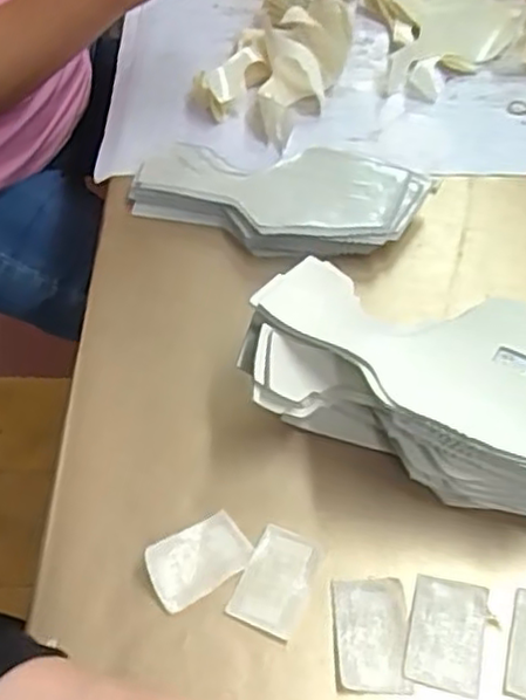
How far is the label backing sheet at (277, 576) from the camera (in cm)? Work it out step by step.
Edge pixels: (298, 535), (255, 629)
Actual size: about 5.3 cm
Size in pixels = sqrt((298 - 255)^2 + (629 - 535)^2) = 103 px
Focal length: about 780 px
Distance = focal length * actual size / size in pixels = 780 * 5.3 / 103 = 40.1 cm
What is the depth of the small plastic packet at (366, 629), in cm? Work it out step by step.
Edge pixels: (368, 578), (376, 694)
Actual size: about 5.6 cm
Size in pixels = sqrt((376 - 368)^2 + (694 - 578)^2) = 116 px
Distance = focal length * actual size / size in pixels = 780 * 5.6 / 116 = 37.7 cm
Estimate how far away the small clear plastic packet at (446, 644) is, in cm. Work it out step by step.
Edge pixels: (454, 580), (439, 690)
Actual size: about 5.4 cm
Size in pixels = sqrt((454 - 439)^2 + (690 - 580)^2) = 111 px
Distance = focal length * actual size / size in pixels = 780 * 5.4 / 111 = 37.9 cm
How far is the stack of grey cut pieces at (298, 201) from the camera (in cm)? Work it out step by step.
Edge pixels: (127, 199), (421, 206)
Actual size: about 21.1 cm
Size in pixels = sqrt((421 - 127)^2 + (206 - 199)^2) = 294 px
Distance = focal length * actual size / size in pixels = 780 * 21.1 / 294 = 56.0 cm
